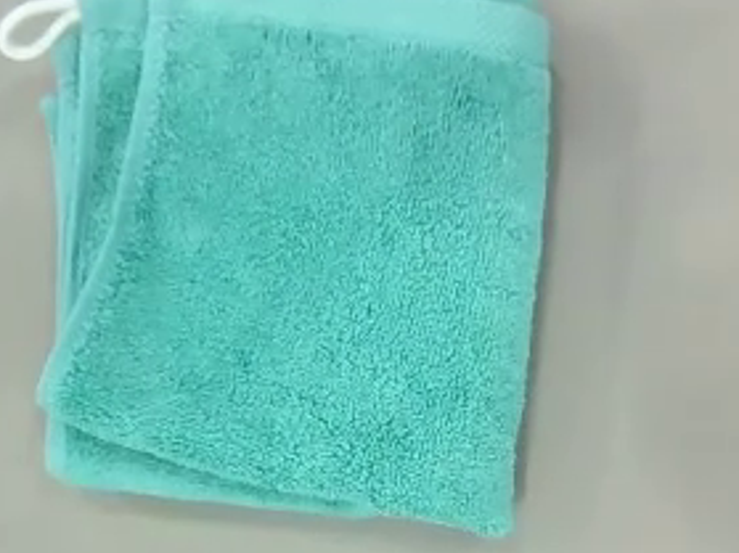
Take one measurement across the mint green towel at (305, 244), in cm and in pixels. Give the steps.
Physical size ≈ 17.5 cm
Edges: (59, 234), (538, 254)
Apparent size = √((538 - 59)² + (254 - 234)²) = 479 px
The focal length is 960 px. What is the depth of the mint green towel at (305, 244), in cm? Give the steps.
Distance = focal length · physical size / apparent size = 960 · 17.5 / 479 = 35.1 cm
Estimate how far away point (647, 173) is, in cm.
30.4
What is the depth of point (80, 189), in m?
0.35
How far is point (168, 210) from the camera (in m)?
0.34
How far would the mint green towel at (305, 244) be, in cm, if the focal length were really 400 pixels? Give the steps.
Distance = focal length · physical size / apparent size = 400 · 17.5 / 479 = 14.6 cm
